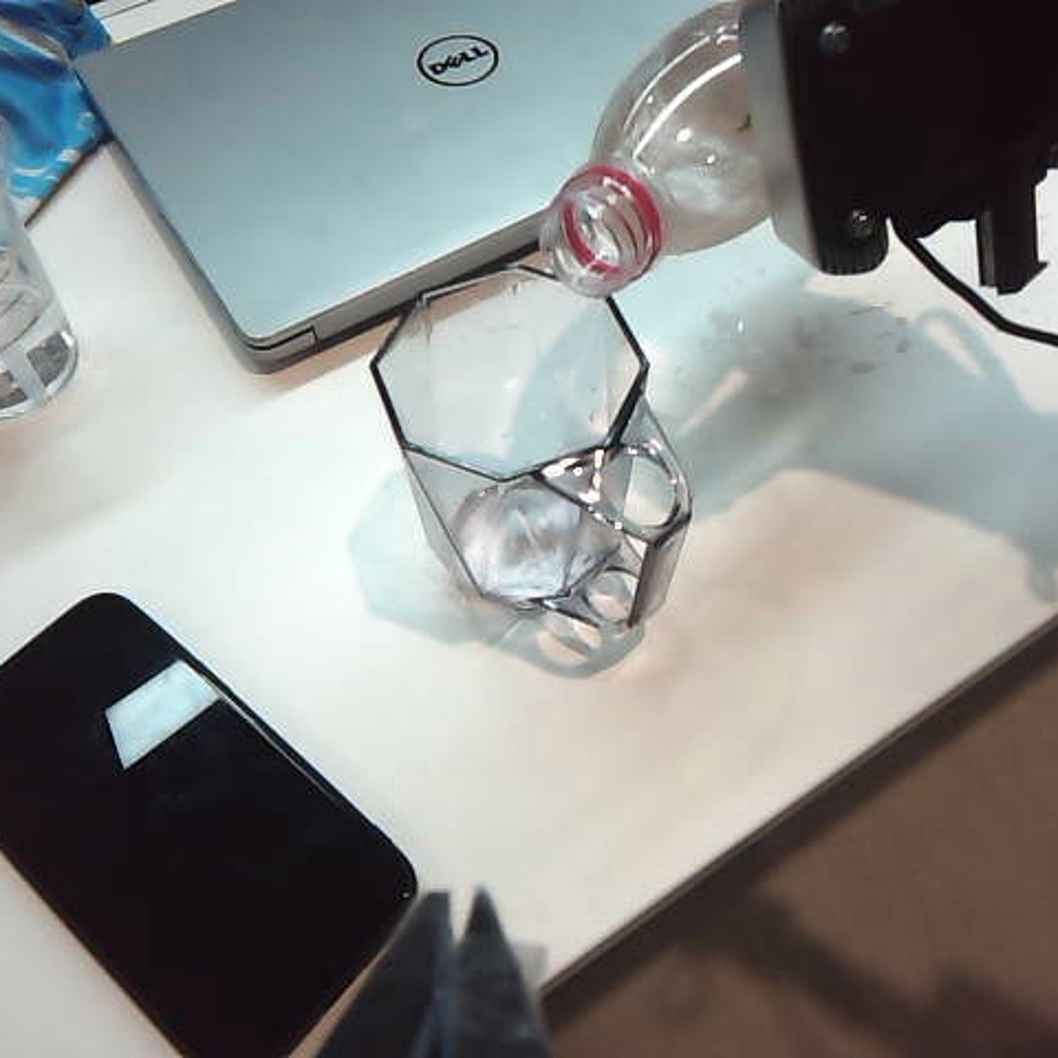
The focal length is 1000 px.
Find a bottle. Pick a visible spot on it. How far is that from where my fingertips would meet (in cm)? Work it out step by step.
Where the fingertips would meet: at (456, 932), depth ≈ 9.5 cm
Bottle: at (671, 181), depth ≈ 28.4 cm
Ahead = object depth - fingertip depth = 28.4 - 9.5 = 18.9 cm
Right of the fingertips ≈ 4.2 cm
Down from the fingertips ≈ -13.7 cm
Distance = sqrt(ahead^2 + right^2 + down^2) = sqrt(18.9^2 + 4.2^2 + (-13.7)^2) = 23.7 cm
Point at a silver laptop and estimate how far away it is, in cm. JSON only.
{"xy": [342, 155], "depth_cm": 46.4}
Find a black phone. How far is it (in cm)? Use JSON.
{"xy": [199, 858], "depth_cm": 31.3}
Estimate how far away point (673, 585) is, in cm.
37.0
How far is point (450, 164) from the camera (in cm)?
46.0
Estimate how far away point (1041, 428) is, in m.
0.40
